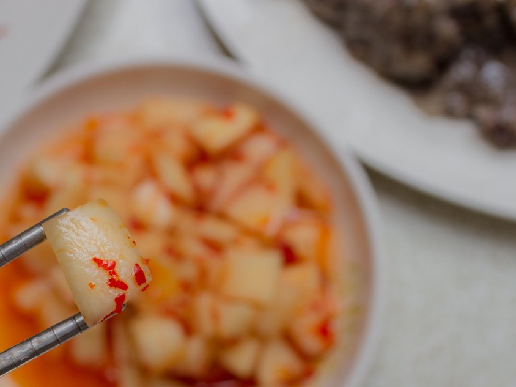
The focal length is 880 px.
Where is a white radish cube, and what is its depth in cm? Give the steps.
Position in the image: (97, 258)
Edges: (76, 208), (119, 311)
Span in the image = √((119 - 76)² + (311 - 208)²) = 112 px
Actual span ≈ 2.2 cm
Depth = focal length × actual span / span in the image = 880 × 2.2 / 112 = 17.3 cm
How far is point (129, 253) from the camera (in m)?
0.176
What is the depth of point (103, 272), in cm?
17.3
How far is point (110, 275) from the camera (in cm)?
17.4
